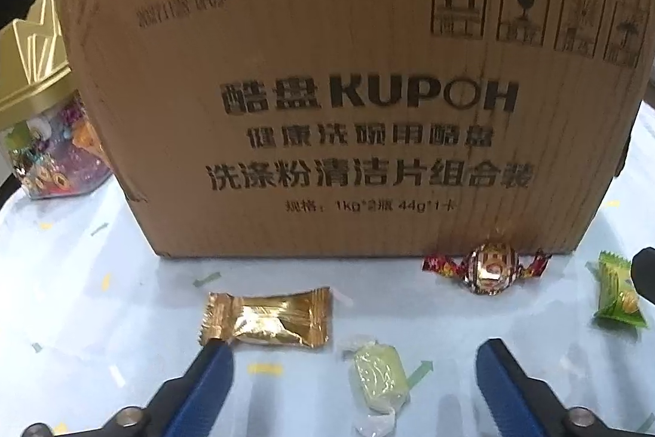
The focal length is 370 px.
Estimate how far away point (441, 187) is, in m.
0.144
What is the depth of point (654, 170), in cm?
23.0
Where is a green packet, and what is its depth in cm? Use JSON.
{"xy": [619, 303], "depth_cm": 14.1}
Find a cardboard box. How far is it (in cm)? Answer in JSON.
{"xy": [346, 82], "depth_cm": 11.2}
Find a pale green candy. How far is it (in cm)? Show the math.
Location: (380, 368)
Edges: (361, 383), (404, 371)
Size in pixels = √((404 − 361)² + (383 − 371)²) = 45 px
Real size ≈ 1.7 cm
Distance from the camera = focal length × real size / size in pixels = 370 × 1.7 / 45 = 14.0 cm
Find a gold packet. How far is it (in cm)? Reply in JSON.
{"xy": [284, 320], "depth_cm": 15.4}
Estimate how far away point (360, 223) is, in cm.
16.1
